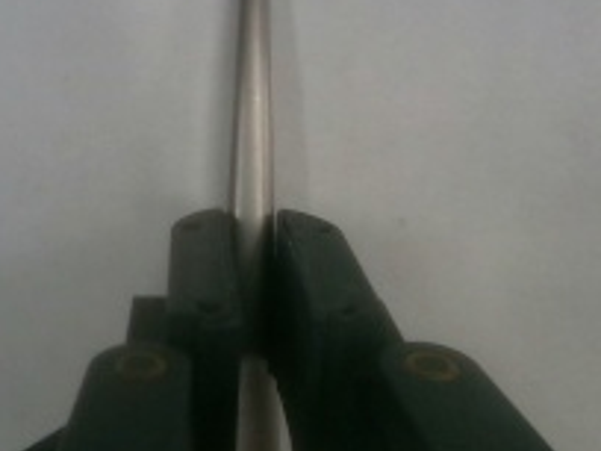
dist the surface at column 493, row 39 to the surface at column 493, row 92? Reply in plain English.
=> The estimated distance from the surface at column 493, row 92 to the surface at column 493, row 39 is 0.9 centimeters.
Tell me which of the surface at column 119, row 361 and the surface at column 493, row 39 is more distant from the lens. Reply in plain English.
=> Of the surface at column 119, row 361 and the surface at column 493, row 39, the one sitting further away is the surface at column 493, row 39.
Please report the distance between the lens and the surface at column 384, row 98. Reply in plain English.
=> The distance from the camera to the surface at column 384, row 98 is 11.8 centimeters.
